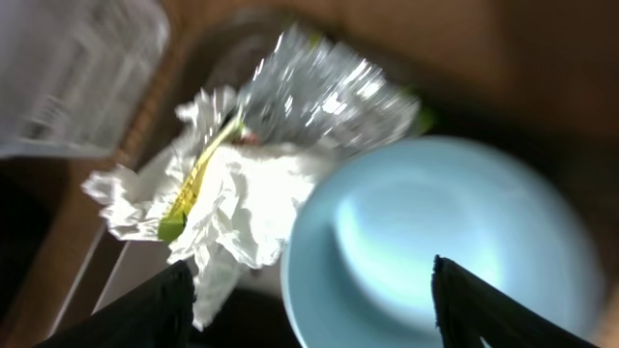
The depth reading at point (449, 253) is 17.0 cm.
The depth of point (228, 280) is 17.3 cm.
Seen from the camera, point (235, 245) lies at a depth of 16.6 cm.
